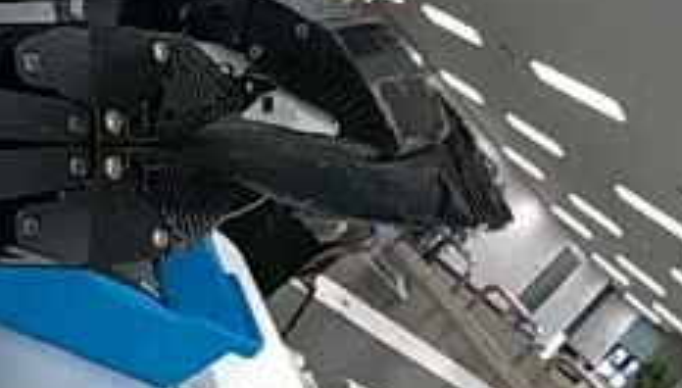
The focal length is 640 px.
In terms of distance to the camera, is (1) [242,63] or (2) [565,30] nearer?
(1) [242,63]

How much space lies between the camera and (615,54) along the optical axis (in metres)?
4.47

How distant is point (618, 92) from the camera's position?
4.95 meters

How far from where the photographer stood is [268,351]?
750 mm

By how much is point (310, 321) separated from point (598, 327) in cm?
514.5

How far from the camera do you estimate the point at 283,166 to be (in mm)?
188

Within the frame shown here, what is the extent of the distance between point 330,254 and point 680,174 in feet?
13.50

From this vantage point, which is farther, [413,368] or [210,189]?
[413,368]

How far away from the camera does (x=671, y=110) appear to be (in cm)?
443.2

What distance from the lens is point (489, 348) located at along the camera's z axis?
7241mm

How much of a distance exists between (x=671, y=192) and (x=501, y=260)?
8.169ft

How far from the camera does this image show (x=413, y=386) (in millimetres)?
4295

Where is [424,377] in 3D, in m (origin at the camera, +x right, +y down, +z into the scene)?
(0.623, 1.334, 4.724)

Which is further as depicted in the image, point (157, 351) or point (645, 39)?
point (645, 39)

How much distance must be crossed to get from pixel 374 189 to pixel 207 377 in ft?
1.52

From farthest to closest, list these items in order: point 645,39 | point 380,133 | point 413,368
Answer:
point 413,368 > point 645,39 > point 380,133

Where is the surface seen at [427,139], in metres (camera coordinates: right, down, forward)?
(0.025, -0.016, 0.184)

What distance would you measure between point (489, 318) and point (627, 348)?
1.81 m

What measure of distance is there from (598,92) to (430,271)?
3.21m

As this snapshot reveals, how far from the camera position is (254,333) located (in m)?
0.55

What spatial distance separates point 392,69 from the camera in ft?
0.62

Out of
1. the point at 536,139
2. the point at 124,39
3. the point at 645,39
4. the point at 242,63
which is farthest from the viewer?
the point at 536,139

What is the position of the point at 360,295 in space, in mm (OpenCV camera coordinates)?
(175, 823, 5342)
